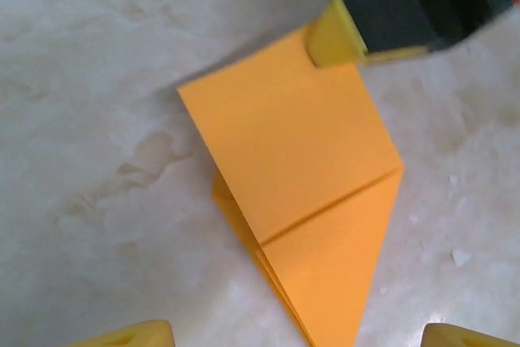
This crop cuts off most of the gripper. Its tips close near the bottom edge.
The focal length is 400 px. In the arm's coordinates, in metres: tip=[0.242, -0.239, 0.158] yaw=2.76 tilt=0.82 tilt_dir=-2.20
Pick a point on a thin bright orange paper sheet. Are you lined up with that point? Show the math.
Thin bright orange paper sheet: pixel (295, 135)
Where the gripper would land if lowered vertically: (231, 337)
Offset right in the picture ≈ 0.025 m
Offset up in the picture ≈ 0.108 m
Picture right, in the arm's axes = (cos(yaw), sin(yaw)) = (cos(2.76), sin(2.76)) = (-0.928, 0.372)
Picture up, in the arm's axes = (-sin(yaw), cos(yaw)) = (-0.372, -0.928)
Move = offset right × picture right + offset up × picture up = 0.025 × (-0.928, 0.372) + 0.108 × (-0.372, -0.928) = (-0.063, -0.091) m
New position = tip + move = (0.242, -0.239) + (-0.063, -0.091) = (0.179, -0.330) m
Distance to move = √((-0.063)² + (-0.091)²) = 0.111 m
Lined up (within 0.02 m)? 0.111 ≥ 0.02, so no
